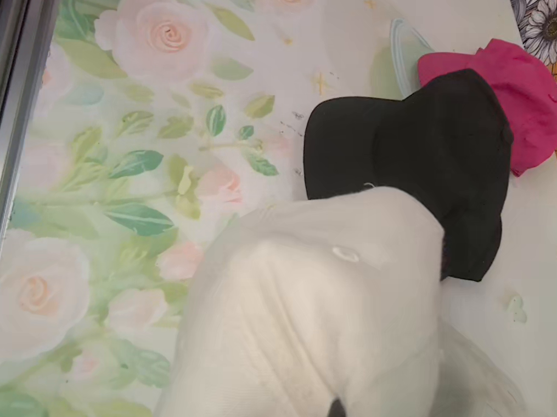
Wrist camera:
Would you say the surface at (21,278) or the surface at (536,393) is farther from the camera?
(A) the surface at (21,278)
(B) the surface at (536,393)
B
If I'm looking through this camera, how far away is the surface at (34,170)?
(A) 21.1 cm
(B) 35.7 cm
B
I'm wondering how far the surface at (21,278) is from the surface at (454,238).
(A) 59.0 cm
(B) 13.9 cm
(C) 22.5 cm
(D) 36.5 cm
D
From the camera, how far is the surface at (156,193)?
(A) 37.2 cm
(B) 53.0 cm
A
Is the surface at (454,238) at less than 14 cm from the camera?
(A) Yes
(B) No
B
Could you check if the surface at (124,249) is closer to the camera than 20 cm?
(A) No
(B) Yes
A
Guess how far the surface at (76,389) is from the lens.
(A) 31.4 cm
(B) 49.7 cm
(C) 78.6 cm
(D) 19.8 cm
A
